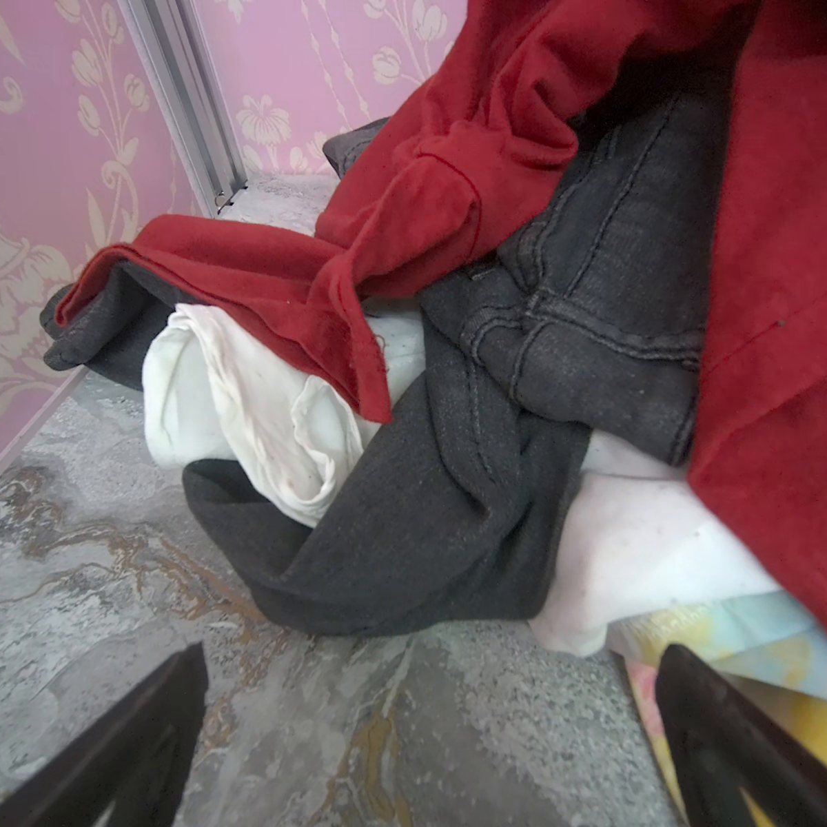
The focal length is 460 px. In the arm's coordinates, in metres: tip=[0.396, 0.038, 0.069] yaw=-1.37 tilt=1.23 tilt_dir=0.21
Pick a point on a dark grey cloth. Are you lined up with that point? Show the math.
Dark grey cloth: pixel (419, 529)
Going straight down, the gripper lands at: (434, 739)
Gap right in the picture ≈ -0.002 m
Gap up in the picture ≈ 0.038 m
Picture right, in the arm's axes = (cos(yaw), sin(yaw)) = (cos(-1.37), sin(-1.37)) = (0.199, -0.980)
Picture up, in the arm's axes = (-sin(yaw), cos(yaw)) = (0.980, 0.199)
Move = gap right × picture right + gap up × picture up = -0.002 × (0.199, -0.980) + 0.038 × (0.980, 0.199) = (0.037, 0.010) m
Goal = tip + move = (0.396, 0.038) + (0.037, 0.010) = (0.433, 0.048) m
Length of the move = √(0.037² + 0.010²) = 0.038 m
Lined up (within 0.02 m)? 0.038 ≥ 0.02, so no
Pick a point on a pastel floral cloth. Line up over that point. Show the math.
Pastel floral cloth: pixel (741, 638)
Going straight down, the gripper lands at: (434, 739)
Gap right in the picture ≈ 0.080 m
Gap up in the picture ≈ 0.012 m
Picture right, in the arm's axes = (cos(yaw), sin(yaw)) = (cos(-1.37), sin(-1.37)) = (0.199, -0.980)
Picture up, in the arm's axes = (-sin(yaw), cos(yaw)) = (0.980, 0.199)
Move = gap right × picture right + gap up × picture up = 0.080 × (0.199, -0.980) + 0.012 × (0.980, 0.199) = (0.028, -0.076) m
Goal = tip + move = (0.396, 0.038) + (0.028, -0.076) = (0.424, -0.038) m
Length of the move = √(0.028² + (-0.076)²) = 0.081 m
Lined up before the move (within 0.02 m)? 0.081 ≥ 0.02, so no
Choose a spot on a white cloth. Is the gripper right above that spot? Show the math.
White cloth: pixel (240, 409)
Going straight down, the gripper lands at: (434, 739)
Gap right in the picture ≈ -0.054 m
Gap up in the picture ≈ 0.065 m
Picture right, in the arm's axes = (cos(yaw), sin(yaw)) = (cos(-1.37), sin(-1.37)) = (0.199, -0.980)
Picture up, in the arm's axes = (-sin(yaw), cos(yaw)) = (0.980, 0.199)
Move = gap right × picture right + gap up × picture up = -0.054 × (0.199, -0.980) + 0.065 × (0.980, 0.199) = (0.053, 0.066) m
Goal = tip + move = (0.396, 0.038) + (0.053, 0.066) = (0.449, 0.104) m
Length of the move = √(0.053² + 0.066²) = 0.085 m
Lined up (within 0.02 m)? 0.085 ≥ 0.02, so no
